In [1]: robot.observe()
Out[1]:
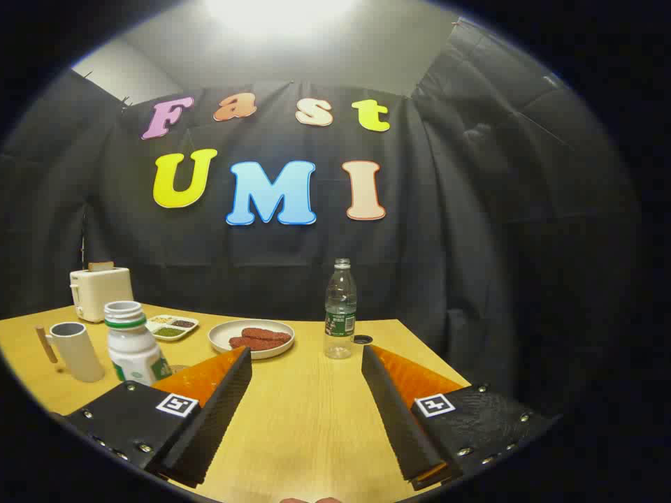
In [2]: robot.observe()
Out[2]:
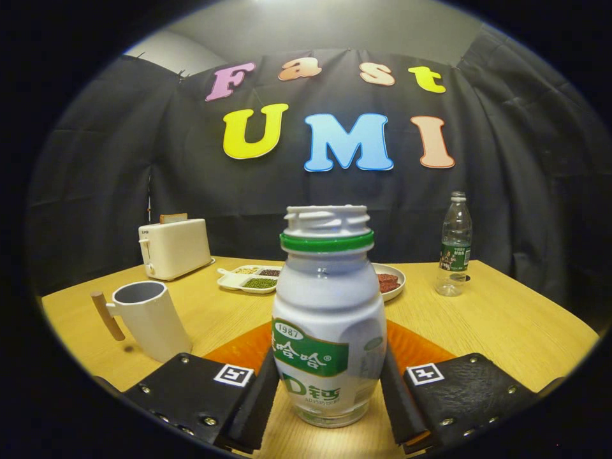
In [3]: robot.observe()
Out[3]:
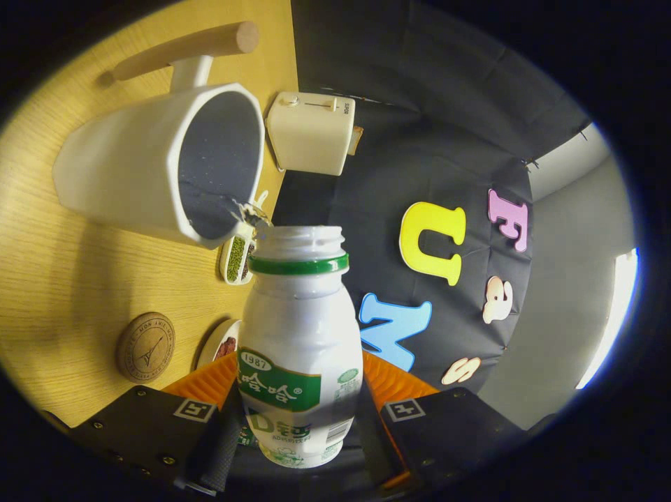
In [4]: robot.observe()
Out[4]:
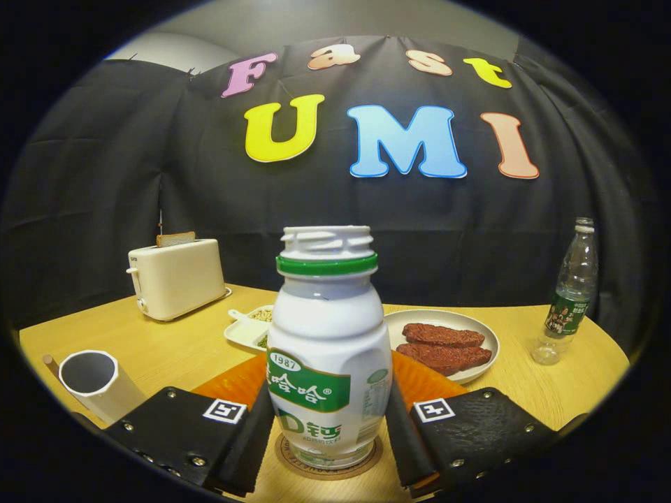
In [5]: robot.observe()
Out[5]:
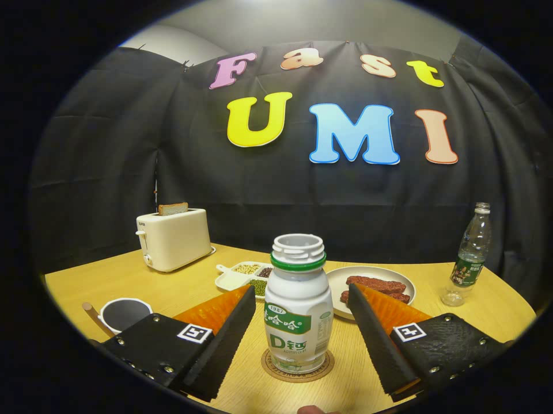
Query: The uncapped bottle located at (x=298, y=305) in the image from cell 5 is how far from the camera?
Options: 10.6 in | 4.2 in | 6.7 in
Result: 4.2 in
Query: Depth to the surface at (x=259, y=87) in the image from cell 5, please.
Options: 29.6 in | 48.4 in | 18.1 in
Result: 29.6 in
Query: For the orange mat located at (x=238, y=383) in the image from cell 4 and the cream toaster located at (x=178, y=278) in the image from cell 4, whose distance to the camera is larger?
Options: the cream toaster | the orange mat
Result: the cream toaster
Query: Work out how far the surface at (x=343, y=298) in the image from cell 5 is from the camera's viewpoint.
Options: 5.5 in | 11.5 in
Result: 11.5 in
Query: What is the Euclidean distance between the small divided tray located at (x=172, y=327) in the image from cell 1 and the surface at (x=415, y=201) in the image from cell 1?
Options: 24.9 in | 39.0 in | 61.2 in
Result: 39.0 in
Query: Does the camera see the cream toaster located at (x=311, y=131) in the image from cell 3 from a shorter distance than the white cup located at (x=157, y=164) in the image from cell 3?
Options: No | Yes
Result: No
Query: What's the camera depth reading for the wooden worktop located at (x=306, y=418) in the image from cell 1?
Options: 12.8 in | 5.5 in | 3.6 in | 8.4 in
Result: 8.4 in
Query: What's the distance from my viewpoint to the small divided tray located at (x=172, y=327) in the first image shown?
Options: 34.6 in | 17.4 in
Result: 17.4 in
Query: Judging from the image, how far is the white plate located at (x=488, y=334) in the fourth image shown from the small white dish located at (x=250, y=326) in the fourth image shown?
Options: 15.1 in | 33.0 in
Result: 15.1 in
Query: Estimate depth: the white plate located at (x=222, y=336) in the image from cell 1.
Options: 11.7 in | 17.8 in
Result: 17.8 in
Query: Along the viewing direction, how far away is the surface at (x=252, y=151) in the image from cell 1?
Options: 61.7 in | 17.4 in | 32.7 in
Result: 32.7 in
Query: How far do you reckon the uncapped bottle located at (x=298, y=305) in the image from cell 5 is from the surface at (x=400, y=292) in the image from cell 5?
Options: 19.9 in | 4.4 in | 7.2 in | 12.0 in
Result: 12.0 in
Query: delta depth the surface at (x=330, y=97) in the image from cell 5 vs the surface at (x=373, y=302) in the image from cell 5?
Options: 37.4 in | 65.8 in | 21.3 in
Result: 21.3 in
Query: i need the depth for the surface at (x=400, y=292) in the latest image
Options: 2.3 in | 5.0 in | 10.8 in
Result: 10.8 in
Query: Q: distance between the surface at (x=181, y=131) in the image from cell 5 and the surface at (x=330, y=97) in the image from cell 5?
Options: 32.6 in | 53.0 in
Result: 32.6 in
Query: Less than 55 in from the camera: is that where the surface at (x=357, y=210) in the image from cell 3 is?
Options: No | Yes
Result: Yes
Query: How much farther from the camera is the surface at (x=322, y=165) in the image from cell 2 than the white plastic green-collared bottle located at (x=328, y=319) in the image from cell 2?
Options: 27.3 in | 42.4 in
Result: 27.3 in
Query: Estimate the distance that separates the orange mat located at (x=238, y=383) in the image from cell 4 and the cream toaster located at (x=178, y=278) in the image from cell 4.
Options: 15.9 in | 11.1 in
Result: 15.9 in
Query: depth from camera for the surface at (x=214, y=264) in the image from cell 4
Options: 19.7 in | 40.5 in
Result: 19.7 in
